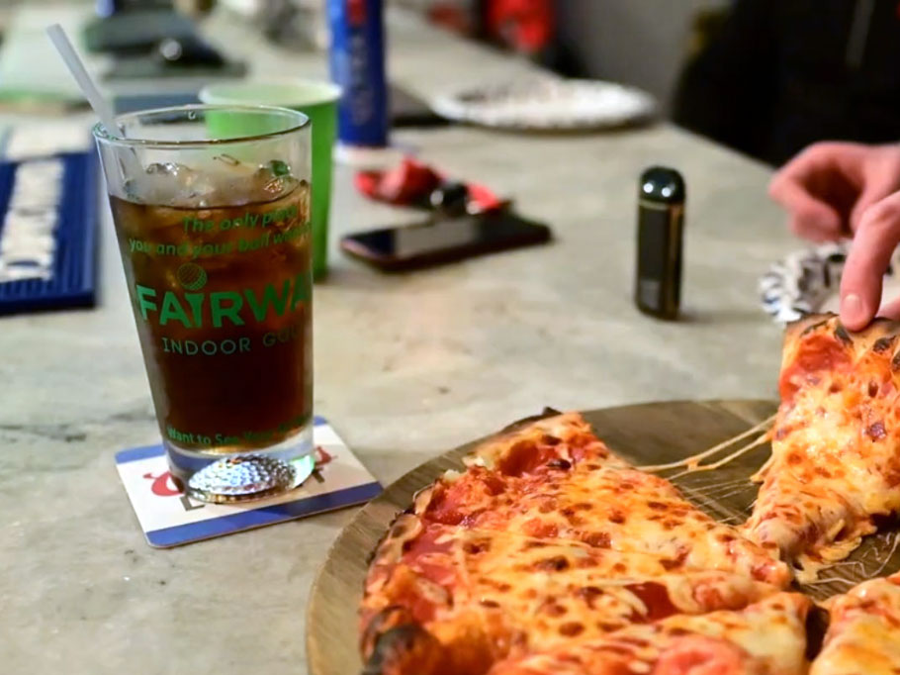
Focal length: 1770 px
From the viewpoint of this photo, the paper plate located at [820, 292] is 87 cm away.
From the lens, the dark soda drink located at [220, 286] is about 66 cm away.
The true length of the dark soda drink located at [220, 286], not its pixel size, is 15 cm.
